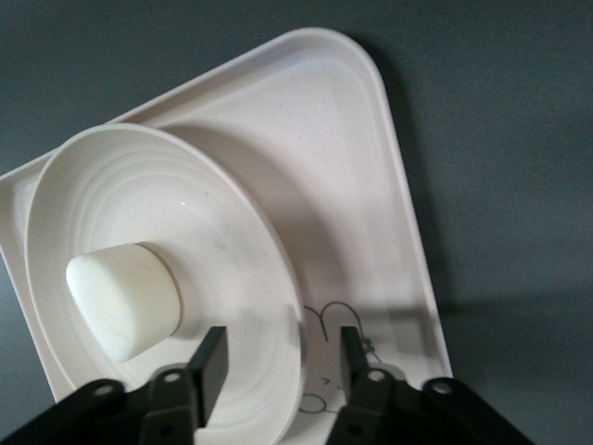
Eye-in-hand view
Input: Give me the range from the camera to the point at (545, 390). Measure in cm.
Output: Depth: 14.9 cm.
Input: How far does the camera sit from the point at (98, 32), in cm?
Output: About 20.5 cm from the camera.
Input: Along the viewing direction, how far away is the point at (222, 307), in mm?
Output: That's 206 mm.
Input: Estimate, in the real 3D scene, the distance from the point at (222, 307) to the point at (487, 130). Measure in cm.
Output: It comes to 15.9 cm.
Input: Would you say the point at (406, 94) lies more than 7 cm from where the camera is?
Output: yes
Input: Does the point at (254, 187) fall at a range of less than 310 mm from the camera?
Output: yes
